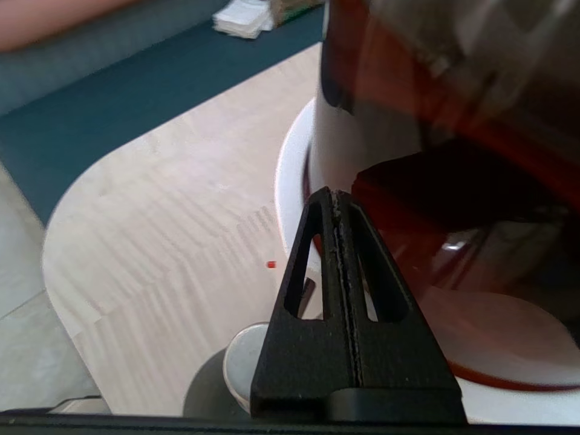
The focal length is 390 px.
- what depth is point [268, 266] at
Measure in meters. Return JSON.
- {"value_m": 0.412}
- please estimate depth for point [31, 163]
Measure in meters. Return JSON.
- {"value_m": 0.873}
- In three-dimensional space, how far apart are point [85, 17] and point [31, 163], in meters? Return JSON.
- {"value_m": 0.350}
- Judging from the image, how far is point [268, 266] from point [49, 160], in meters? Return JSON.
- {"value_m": 0.715}
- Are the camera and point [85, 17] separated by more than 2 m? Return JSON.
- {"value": false}
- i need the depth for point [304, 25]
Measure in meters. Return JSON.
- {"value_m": 1.123}
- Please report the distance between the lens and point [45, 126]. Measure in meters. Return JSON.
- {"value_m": 0.931}
